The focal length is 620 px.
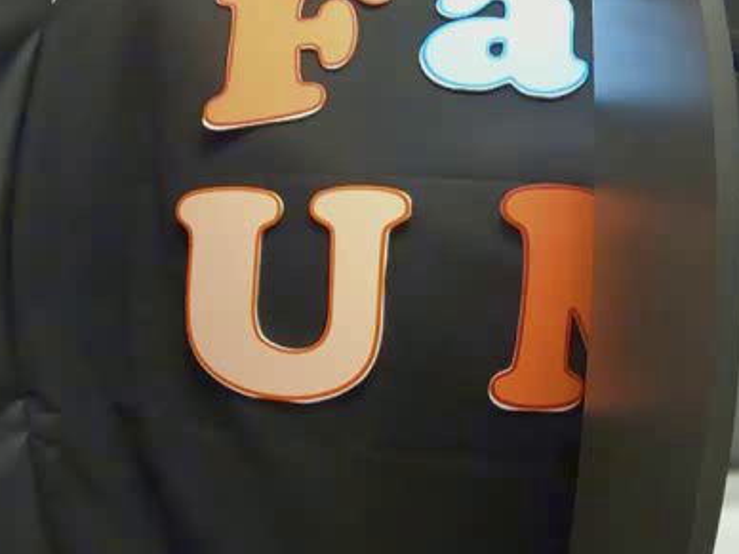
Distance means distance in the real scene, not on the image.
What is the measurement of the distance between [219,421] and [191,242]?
27.0 centimetres

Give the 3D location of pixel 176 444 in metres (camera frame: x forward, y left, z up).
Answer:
(0.782, 0.273, -0.255)

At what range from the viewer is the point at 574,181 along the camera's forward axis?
0.707 metres

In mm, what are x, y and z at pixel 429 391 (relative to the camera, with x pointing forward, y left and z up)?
(714, -71, -155)

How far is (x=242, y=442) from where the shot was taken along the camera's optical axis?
75.5 centimetres

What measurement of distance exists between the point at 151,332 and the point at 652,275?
0.652 m

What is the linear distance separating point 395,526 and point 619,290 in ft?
1.489

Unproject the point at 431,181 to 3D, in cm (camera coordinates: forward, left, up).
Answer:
(73.7, -7.4, 13.4)

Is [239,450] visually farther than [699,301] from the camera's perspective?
Yes

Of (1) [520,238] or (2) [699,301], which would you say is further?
(1) [520,238]

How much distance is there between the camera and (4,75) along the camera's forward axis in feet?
2.495

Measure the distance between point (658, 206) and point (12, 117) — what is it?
2.883ft

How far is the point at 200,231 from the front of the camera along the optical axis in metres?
0.784

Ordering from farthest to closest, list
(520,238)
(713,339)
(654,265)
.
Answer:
(520,238), (654,265), (713,339)

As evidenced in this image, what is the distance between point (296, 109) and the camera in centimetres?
78.1

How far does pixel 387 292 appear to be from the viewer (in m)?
0.734

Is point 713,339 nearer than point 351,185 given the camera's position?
Yes

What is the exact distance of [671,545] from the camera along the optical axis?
0.281 m

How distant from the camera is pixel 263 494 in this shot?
74.6cm

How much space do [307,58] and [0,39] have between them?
0.488 m

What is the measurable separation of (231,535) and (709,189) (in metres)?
0.758

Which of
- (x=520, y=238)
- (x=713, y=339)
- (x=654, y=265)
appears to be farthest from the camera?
(x=520, y=238)

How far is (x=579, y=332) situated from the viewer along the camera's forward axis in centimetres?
67.3
